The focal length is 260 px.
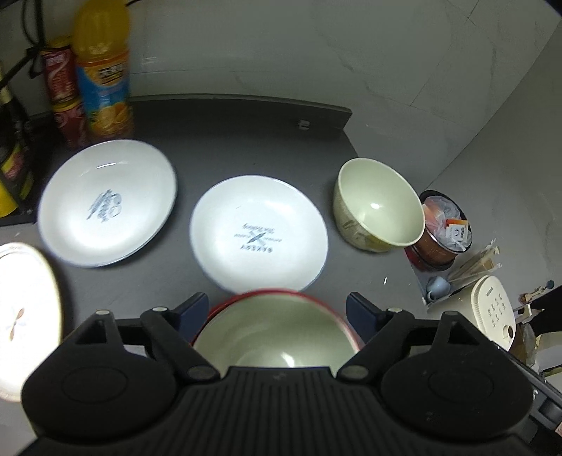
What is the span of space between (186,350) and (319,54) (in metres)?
0.45

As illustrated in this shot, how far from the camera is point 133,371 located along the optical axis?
0.174 feet

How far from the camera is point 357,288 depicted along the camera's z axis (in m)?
0.33

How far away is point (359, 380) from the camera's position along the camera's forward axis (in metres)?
0.06

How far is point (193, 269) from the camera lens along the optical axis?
11.28 inches

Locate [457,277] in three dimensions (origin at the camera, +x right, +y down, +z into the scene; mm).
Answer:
(554, 138, 668)

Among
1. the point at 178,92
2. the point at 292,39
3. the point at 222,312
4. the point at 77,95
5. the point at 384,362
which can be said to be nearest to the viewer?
the point at 384,362

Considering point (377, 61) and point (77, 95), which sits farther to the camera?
point (377, 61)

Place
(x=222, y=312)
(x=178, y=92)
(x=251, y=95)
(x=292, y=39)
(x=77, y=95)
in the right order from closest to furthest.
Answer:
1. (x=222, y=312)
2. (x=77, y=95)
3. (x=292, y=39)
4. (x=178, y=92)
5. (x=251, y=95)

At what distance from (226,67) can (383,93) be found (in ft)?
1.05

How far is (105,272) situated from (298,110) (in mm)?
410

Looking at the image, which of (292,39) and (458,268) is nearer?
(292,39)

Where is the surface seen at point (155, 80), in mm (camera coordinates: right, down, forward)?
(-196, -242, 333)

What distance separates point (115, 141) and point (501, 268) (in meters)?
1.00

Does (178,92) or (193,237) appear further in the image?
(178,92)

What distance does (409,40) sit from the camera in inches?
13.29

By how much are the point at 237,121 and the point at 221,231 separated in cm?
23.2

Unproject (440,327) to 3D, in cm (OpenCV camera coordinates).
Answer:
(5.8, 3.4, 7.6)

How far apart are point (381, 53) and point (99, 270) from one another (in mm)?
553

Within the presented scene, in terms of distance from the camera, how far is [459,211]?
2.199 ft

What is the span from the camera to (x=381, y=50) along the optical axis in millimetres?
360

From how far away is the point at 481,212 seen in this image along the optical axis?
26.12 inches

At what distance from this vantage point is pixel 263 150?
41.3cm
